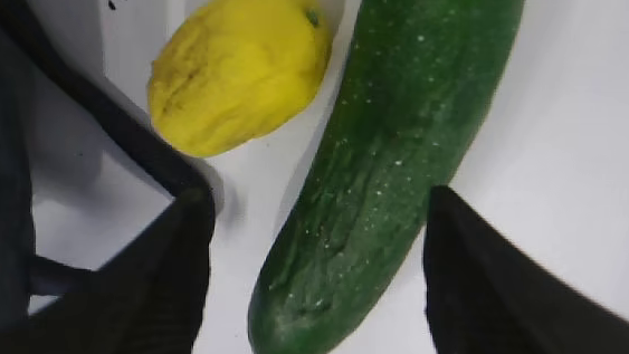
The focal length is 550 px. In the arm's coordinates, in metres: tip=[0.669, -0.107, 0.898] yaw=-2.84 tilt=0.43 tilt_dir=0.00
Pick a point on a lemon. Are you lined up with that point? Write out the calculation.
Lemon: at (241, 67)
Spot straight below the gripper: (387, 137)
Offset right in the picture ~ -0.055 m
Offset up in the picture ~ 0.017 m
Picture right, in the arm's axes = (cos(yaw), sin(yaw)) = (cos(-2.84), sin(-2.84)) = (-0.955, -0.297)
Picture up, in the arm's axes = (-sin(yaw), cos(yaw)) = (0.297, -0.955)
Move = offset right * picture right + offset up * picture up = -0.055 * (-0.955, -0.297) + 0.017 * (0.297, -0.955) = (0.058, 0.000) m
Target = tip + move = (0.669, -0.107) + (0.058, 0.000) = (0.727, -0.107) m
Distance to move = sqrt(0.058**2 + 0.000**2) = 0.058 m
Lined up (within 0.02 m)? 0.058 >= 0.02, so no
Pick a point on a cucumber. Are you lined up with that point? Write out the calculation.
Cucumber: at (442, 2)
Spot straight below the gripper: (387, 137)
Offset right in the picture ~ 0.013 m
Offset up in the picture ~ 0.043 m
Picture right, in the arm's axes = (cos(yaw), sin(yaw)) = (cos(-2.84), sin(-2.84)) = (-0.955, -0.297)
Picture up, in the arm's axes = (-sin(yaw), cos(yaw)) = (0.297, -0.955)
Move = offset right * picture right + offset up * picture up = 0.013 * (-0.955, -0.297) + 0.043 * (0.297, -0.955) = (0.000, -0.045) m
Target = tip + move = (0.669, -0.107) + (0.000, -0.045) = (0.669, -0.152) m
Distance to move = sqrt(0.000**2 + (-0.045)**2) = 0.045 m
Lined up (within 0.02 m)? 0.045 >= 0.02, so no
